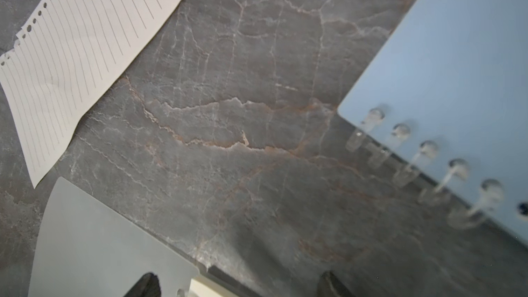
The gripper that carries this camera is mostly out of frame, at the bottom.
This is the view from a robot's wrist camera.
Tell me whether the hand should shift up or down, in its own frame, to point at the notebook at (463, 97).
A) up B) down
A

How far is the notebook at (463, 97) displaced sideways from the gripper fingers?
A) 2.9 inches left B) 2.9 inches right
B

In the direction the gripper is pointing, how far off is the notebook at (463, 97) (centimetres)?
1.5 centimetres.

